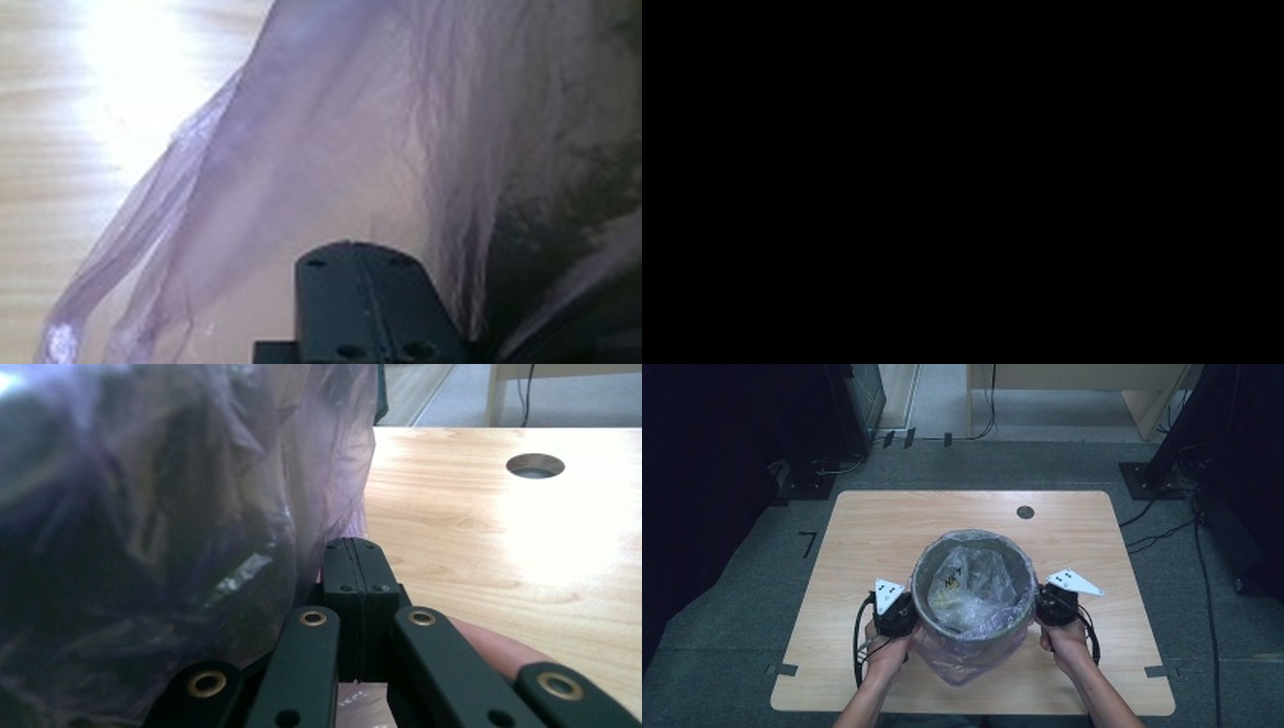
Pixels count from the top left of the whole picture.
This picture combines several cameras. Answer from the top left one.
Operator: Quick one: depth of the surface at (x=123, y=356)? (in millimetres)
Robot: 226 millimetres
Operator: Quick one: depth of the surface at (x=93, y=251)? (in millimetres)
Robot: 262 millimetres
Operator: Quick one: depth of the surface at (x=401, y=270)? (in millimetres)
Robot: 109 millimetres
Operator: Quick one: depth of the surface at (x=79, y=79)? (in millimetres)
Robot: 360 millimetres
